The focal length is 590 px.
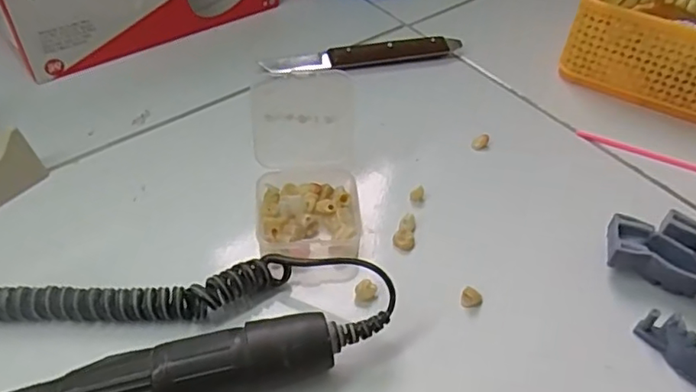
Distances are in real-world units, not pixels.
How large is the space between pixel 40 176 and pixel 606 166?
0.344 metres

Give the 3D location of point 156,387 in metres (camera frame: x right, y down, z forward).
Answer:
(-0.078, 0.077, 0.237)

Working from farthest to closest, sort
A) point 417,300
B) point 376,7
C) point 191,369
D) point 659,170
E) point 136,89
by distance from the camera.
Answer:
1. point 376,7
2. point 136,89
3. point 659,170
4. point 417,300
5. point 191,369

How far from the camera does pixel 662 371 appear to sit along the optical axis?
10.77 inches

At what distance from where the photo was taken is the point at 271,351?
0.245m

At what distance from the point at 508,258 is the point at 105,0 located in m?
0.307

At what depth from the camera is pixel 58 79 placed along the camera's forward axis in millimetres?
405

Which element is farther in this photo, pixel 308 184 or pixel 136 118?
pixel 136 118

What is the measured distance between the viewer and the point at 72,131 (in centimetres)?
36.7

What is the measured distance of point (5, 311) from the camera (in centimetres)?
27.0

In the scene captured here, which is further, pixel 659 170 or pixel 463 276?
pixel 659 170

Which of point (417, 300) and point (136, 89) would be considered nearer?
point (417, 300)

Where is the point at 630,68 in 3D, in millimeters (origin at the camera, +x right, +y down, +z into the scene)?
(192, -86, 400)

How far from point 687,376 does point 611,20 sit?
23.0cm

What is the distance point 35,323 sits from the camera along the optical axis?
0.275 m

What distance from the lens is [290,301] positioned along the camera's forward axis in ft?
0.976

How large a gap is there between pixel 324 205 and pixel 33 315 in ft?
0.502

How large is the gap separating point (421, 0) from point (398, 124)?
17.8 centimetres

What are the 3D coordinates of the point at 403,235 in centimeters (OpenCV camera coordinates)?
(3.0, 2.2, 32.0)

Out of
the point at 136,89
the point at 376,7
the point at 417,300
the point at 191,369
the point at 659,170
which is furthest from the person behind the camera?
the point at 376,7

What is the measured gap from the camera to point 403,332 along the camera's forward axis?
0.285 meters

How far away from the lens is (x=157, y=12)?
0.418m

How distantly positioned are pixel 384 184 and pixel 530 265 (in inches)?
3.65
